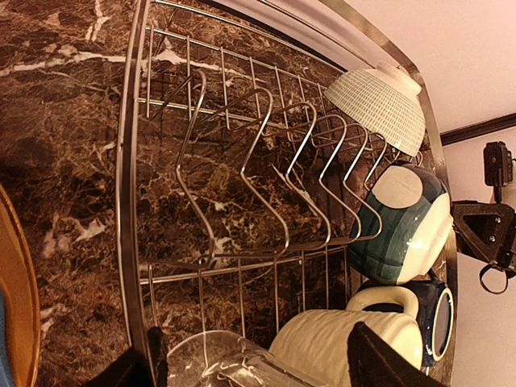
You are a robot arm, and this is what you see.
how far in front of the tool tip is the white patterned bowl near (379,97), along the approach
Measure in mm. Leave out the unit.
156

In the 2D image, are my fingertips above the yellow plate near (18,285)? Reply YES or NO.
NO

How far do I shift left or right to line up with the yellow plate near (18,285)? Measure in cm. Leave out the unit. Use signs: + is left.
11.1

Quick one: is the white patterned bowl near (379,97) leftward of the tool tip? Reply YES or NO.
NO

